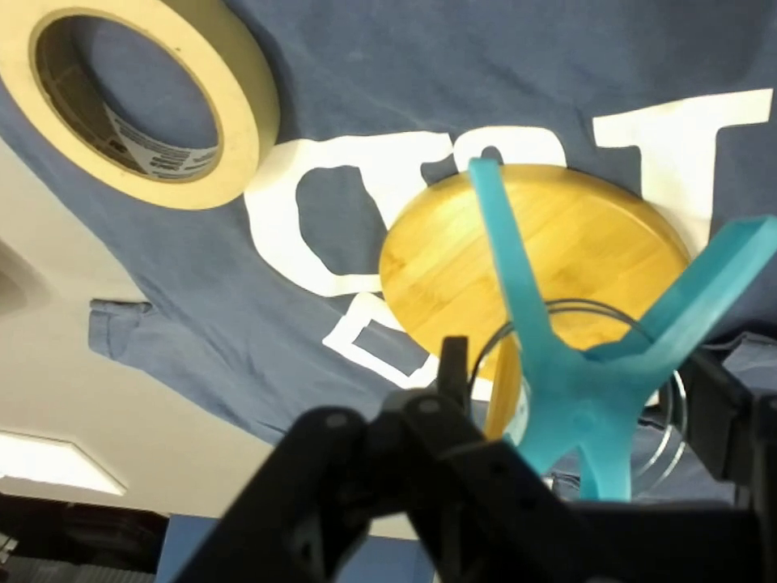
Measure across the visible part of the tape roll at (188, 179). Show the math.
Physical size: about 12.0 cm
Opposite edges: (18, 104), (278, 104)
Size in the image = 278 - 18 = 260 px
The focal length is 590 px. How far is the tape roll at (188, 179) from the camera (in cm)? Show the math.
Distance from the camera = focal length * physical size / size in the image = 590 * 12.0 / 260 = 27.2 cm
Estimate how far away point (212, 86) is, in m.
0.24
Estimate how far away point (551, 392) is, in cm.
14.8
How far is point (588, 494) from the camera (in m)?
0.16
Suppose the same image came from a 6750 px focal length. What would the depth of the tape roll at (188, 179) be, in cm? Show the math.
Distance from the camera = focal length * physical size / size in the image = 6750 * 12.0 / 260 = 311.5 cm
